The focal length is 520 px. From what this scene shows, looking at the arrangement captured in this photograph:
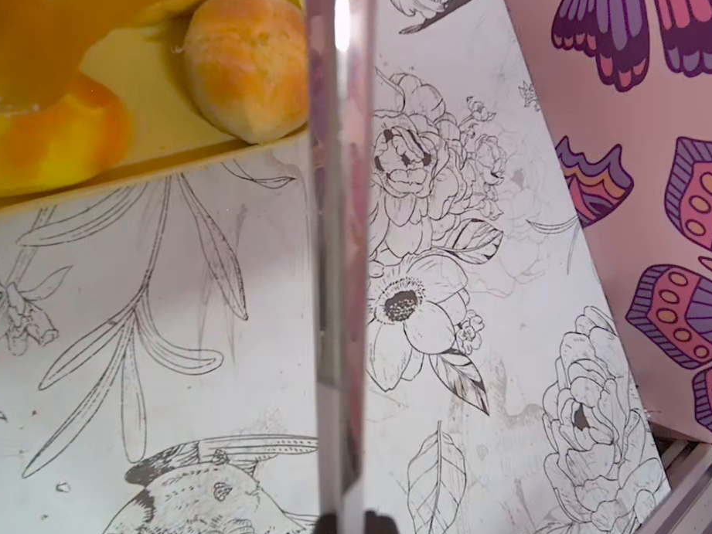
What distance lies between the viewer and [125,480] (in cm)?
21.4

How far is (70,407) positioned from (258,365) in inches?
3.04

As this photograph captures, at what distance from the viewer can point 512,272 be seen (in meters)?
0.33

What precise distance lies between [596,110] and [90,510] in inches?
15.76

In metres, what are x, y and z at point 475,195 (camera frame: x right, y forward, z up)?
(0.075, 0.327, 0.043)

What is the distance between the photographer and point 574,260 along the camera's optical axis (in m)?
0.36

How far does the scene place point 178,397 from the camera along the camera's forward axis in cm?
22.8

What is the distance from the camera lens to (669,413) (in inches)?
16.99

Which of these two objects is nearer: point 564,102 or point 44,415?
point 44,415

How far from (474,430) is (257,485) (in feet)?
0.42

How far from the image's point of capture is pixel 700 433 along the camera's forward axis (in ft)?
1.37

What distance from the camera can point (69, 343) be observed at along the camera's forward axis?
21.1 cm

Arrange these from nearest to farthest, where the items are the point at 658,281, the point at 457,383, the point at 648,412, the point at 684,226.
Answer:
the point at 457,383
the point at 684,226
the point at 658,281
the point at 648,412

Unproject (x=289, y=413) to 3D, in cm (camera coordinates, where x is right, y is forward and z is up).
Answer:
(-3.2, 25.1, -6.4)

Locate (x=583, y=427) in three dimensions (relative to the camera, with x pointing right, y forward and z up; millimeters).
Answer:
(150, 347, -98)

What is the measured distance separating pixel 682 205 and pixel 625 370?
11.8 centimetres

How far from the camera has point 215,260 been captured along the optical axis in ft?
0.80

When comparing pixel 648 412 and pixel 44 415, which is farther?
pixel 648 412

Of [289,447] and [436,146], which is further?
[436,146]

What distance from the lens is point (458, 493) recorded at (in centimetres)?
29.2

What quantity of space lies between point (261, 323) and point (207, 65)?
111 millimetres

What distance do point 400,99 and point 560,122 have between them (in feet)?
0.60

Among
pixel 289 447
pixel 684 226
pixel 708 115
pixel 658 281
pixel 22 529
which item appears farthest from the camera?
pixel 658 281
